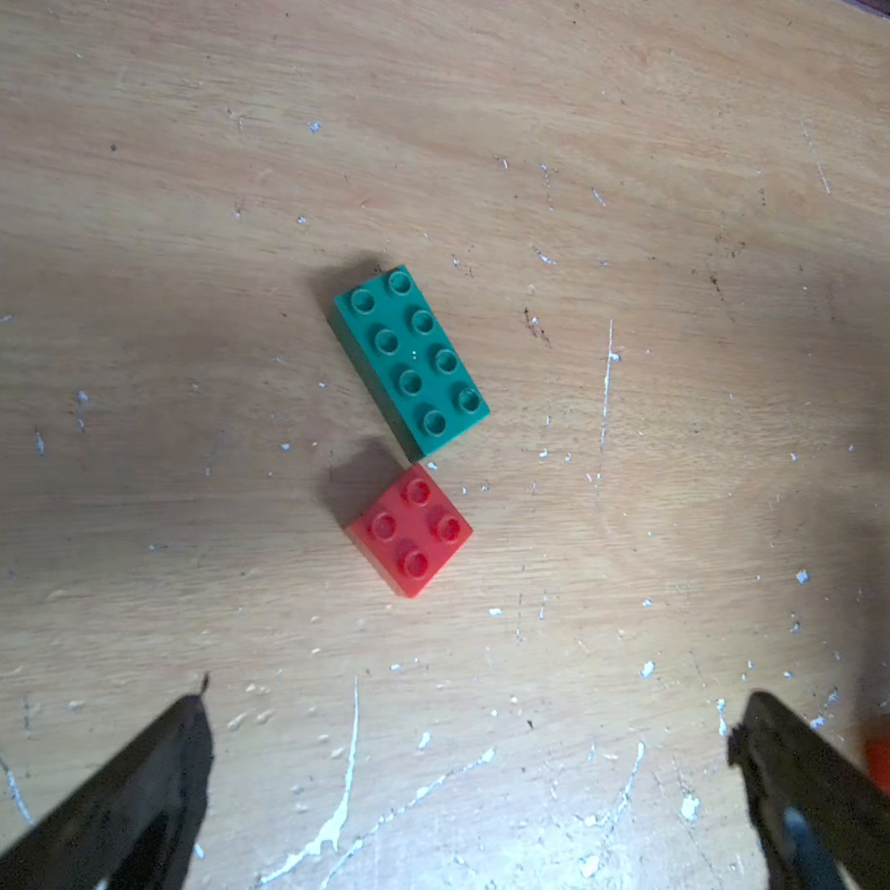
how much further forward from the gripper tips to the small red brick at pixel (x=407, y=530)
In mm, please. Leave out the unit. 89
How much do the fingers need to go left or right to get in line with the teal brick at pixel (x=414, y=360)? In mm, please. left: 17
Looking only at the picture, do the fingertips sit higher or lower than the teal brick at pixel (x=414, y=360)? lower
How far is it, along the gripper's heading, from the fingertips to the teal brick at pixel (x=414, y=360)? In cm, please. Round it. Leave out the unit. 13
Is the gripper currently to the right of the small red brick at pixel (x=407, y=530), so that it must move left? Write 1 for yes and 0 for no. 1
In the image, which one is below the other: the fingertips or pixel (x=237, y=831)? pixel (x=237, y=831)
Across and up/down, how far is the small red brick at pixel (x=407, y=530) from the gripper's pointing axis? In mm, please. left: 18 / down: 33
